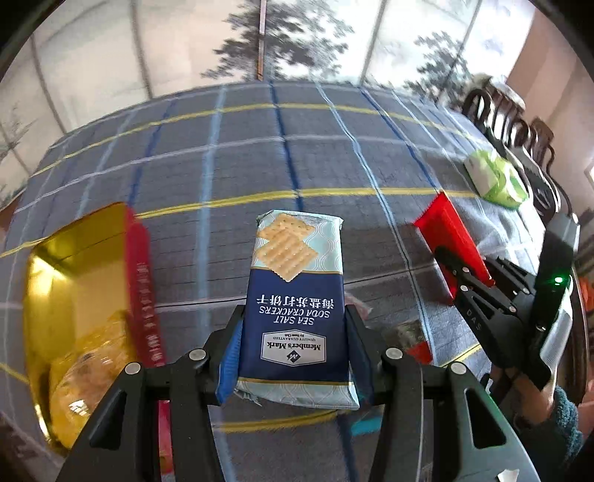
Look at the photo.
Q1. between the surface at (185, 360) and the surface at (183, 148) which is further from camera
A1. surface at (183, 148)

Q2. How far apart are the surface at (183, 148) and the surface at (310, 428) in real space, point to point (m)? A rough figure will do. Leave out the unit.
A2. 0.36

Q3. Is the surface at (490, 237) at less than 0.6 m from the camera?
A3. Yes.

Q4. Which of the two, the surface at (419, 100) or the surface at (410, 337), is further from the camera?
A4. surface at (419, 100)

Q5. the depth at the surface at (310, 428) (m)? A rough figure will do. Leave out the unit.
A5. 0.14

Q6. What's the spatial distance between the surface at (410, 337) and the surface at (221, 126) (m)? A rough figure will do. Leave out the unit.
A6. 0.36

Q7. Is the surface at (221, 126) less than 0.1 m out from the lens?
A7. No.

